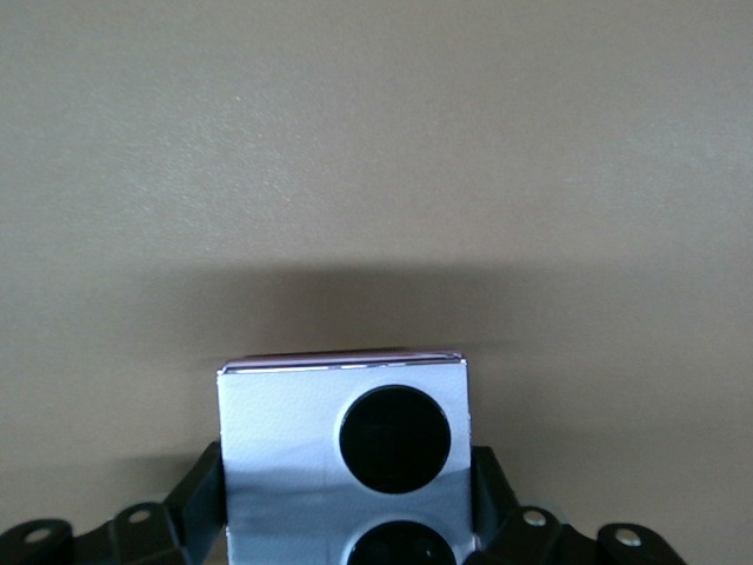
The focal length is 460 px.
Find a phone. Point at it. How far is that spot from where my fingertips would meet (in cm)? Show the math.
Where the fingertips would meet: at (351, 460), depth ≈ 16.4 cm
Phone: at (346, 446), depth ≈ 12.8 cm
Forward = object depth - fingertip depth = 12.8 - 16.4 = -3.6 cm
Right of the fingertips ≈ 0.1 cm
Down from the fingertips ≈ -1.7 cm
Total distance = sqrt(forward^2 + right^2 + down^2) = sqrt((-3.6)^2 + 0.1^2 + (-1.7)^2) = 4.0 cm
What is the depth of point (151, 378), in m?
0.147
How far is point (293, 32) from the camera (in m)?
0.142
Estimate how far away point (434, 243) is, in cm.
15.4
